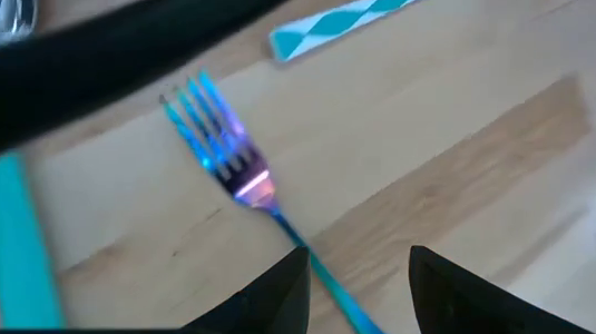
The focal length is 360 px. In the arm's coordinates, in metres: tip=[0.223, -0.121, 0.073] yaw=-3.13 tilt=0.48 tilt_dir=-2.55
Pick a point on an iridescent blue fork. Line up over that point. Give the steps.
Iridescent blue fork: at (274, 208)
Spot straight below the gripper: (285, 222)
Gap right in the image ≈ -0.006 m
Gap up in the image ≈ 0.008 m
Image right, in the arm's axes = (cos(yaw), sin(yaw)) = (cos(-3.13), sin(-3.13)) = (-1.000, -0.012)
Image up, in the arm's axes = (-sin(yaw), cos(yaw)) = (0.012, -1.000)
Move = gap right × image right + gap up × image up = -0.006 × (-1.000, -0.012) + 0.008 × (0.012, -1.000) = (0.006, -0.008) m
Goal = tip + move = (0.223, -0.121) + (0.006, -0.008) = (0.229, -0.129) m
Length of the move = √(0.006² + (-0.008)²) = 0.010 m
Lined up before the move (within 0.02 m)? 0.010 < 0.02, so yes
